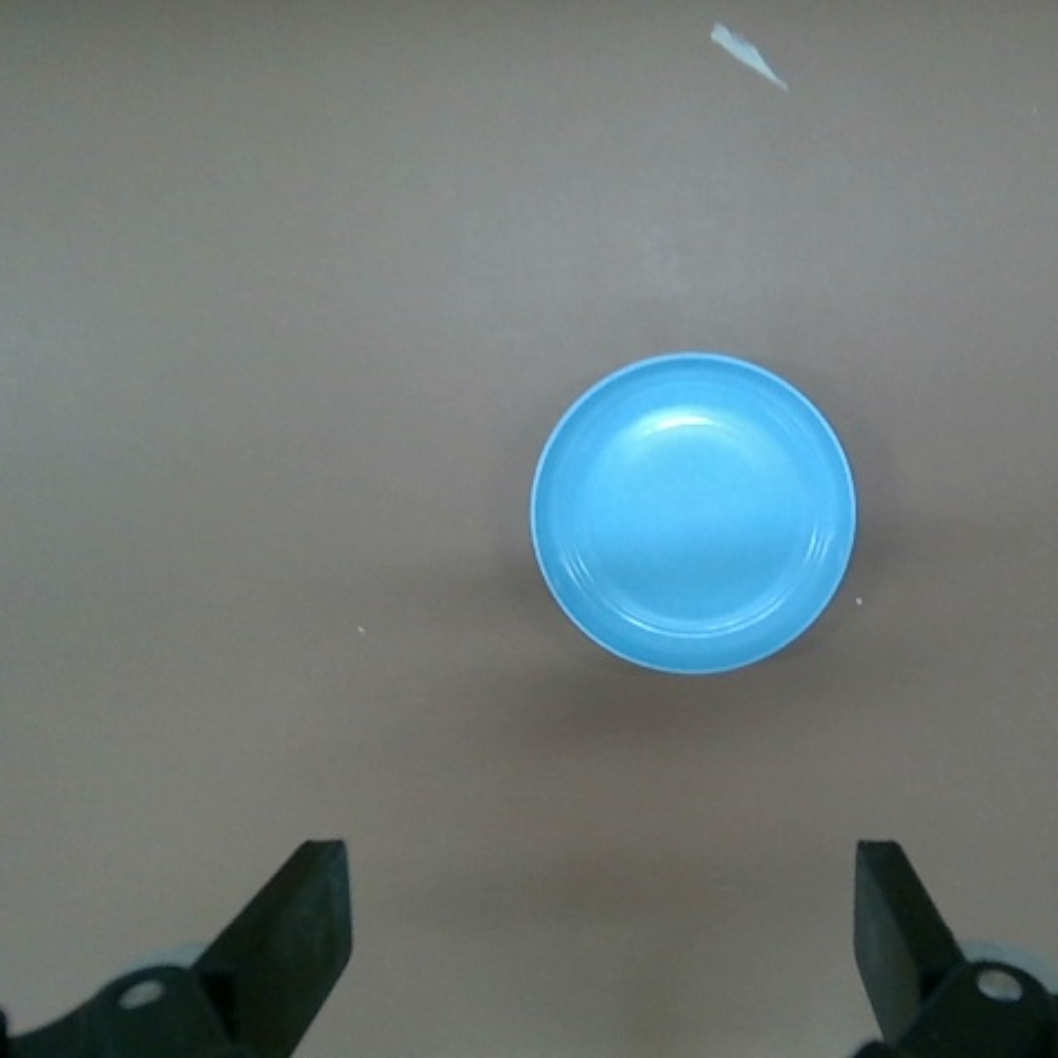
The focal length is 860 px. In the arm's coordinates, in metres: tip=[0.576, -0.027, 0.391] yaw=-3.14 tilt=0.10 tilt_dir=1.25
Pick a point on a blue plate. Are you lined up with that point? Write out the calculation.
Blue plate: pixel (694, 514)
Where the gripper would land: (661, 519)
Offset right in the image ≈ 0.021 m
Offset up in the image ≈ 0.003 m
Image right, in the arm's axes = (cos(yaw), sin(yaw)) = (cos(-3.14), sin(-3.14)) = (-1.000, -0.002)
Image up, in the arm's axes = (-sin(yaw), cos(yaw)) = (0.002, -1.000)
Move = offset right · image right + offset up · image up = 0.021 · (-1.000, -0.002) + 0.003 · (0.002, -1.000) = (-0.021, -0.003) m
Target = tip + move = (0.576, -0.027) + (-0.021, -0.003) = (0.555, -0.030) m
Distance to move = √((-0.021)² + (-0.003)²) = 0.021 m
Lined up (within 0.02 m)? 0.021 ≥ 0.02, so no
